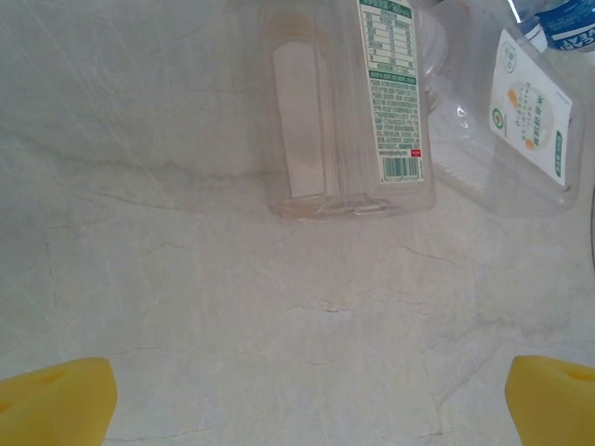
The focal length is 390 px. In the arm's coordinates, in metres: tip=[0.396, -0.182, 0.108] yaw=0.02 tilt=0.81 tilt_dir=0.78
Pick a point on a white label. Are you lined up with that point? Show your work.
White label: pixel (530, 109)
Where the gripper would land, going straight down: (184, 328)
Gap right in the image ≈ 0.180 m
Gap up in the image ≈ 0.113 m
Image right, in the arm's axes = (cos(yaw), sin(yaw)) = (cos(0.02), sin(0.02)) = (1.000, 0.020)
Image up, in the arm's axes = (-sin(yaw), cos(yaw)) = (-0.020, 1.000)
Move = gap right · image right + gap up · image up = 0.180 · (1.000, 0.020) + 0.113 · (-0.020, 1.000) = (0.178, 0.117) m
Target = tip + move = (0.396, -0.182) + (0.178, 0.117) = (0.574, -0.065) m
Distance to move = √(0.178² + 0.117²) = 0.213 m
Lined up (within 0.02 m)? 0.213 ≥ 0.02, so no
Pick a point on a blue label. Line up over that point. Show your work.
Blue label: pixel (582, 21)
Where the gripper would land, going straight down: (184, 328)
Gap right in the image ≈ 0.277 m
Gap up in the image ≈ 0.202 m
Image right, in the arm's axes = (cos(yaw), sin(yaw)) = (cos(0.02), sin(0.02)) = (1.000, 0.020)
Image up, in the arm's axes = (-sin(yaw), cos(yaw)) = (-0.020, 1.000)
Move = gap right · image right + gap up · image up = 0.277 · (1.000, 0.020) + 0.202 · (-0.020, 1.000) = (0.273, 0.208) m
Target = tip + move = (0.396, -0.182) + (0.273, 0.208) = (0.669, 0.026) m
Distance to move = √(0.273² + 0.208²) = 0.343 m
Lined up already (within 0.02 m)? 0.343 ≥ 0.02, so no
